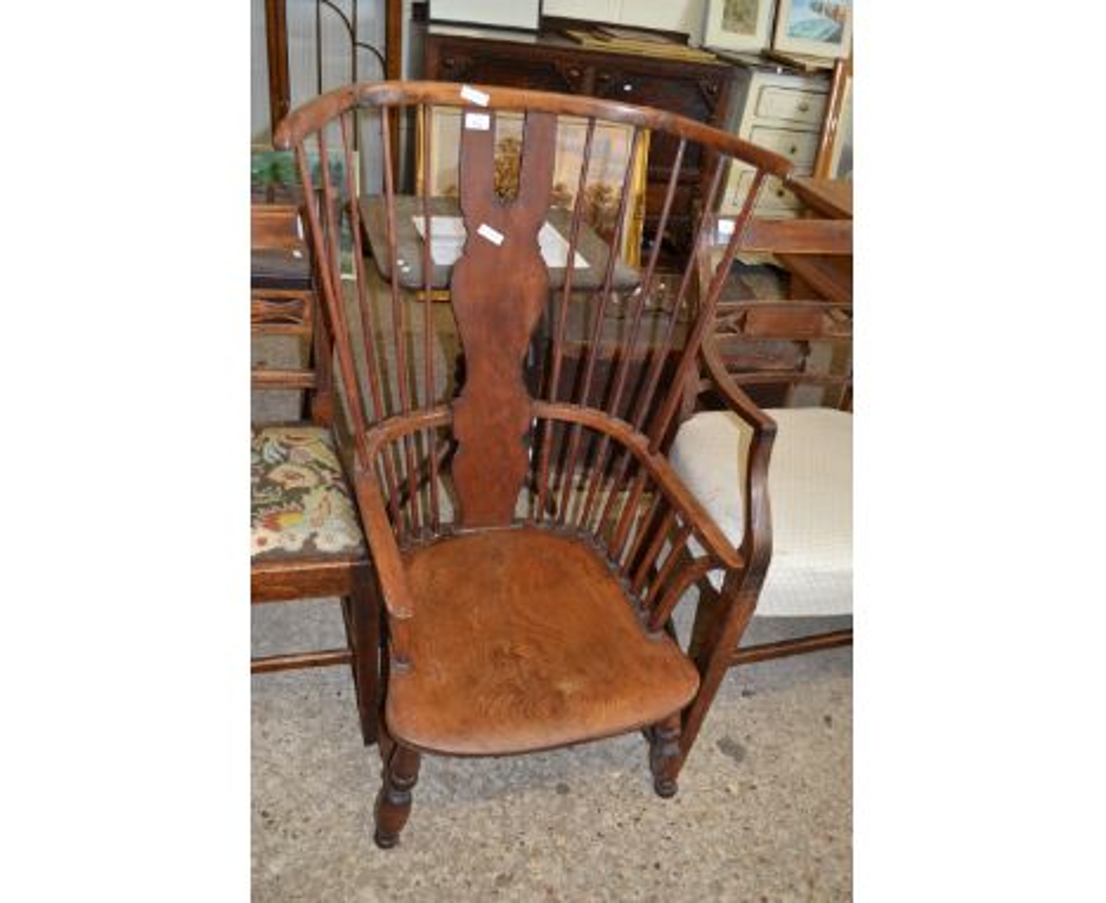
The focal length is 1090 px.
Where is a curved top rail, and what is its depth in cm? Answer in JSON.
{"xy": [516, 100], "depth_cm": 143.0}
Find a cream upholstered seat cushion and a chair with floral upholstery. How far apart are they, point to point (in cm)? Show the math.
Cream upholstered seat cushion: pixel (790, 502), depth ≈ 177.9 cm
Chair with floral upholstery: pixel (303, 471), depth ≈ 166.8 cm
Gap in the image plane ≈ 77.1 cm
Depth gap = 177.9 - 166.8 = 11.1 cm
Straight-line distance = √(gap in the image plane² + depth gap²) = √(77.1² + 11.1²) = 77.9 cm
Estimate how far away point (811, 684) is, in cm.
203.6
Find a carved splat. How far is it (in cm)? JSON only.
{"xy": [499, 317], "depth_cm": 156.8}
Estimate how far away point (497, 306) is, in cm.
155.8
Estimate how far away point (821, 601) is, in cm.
174.3
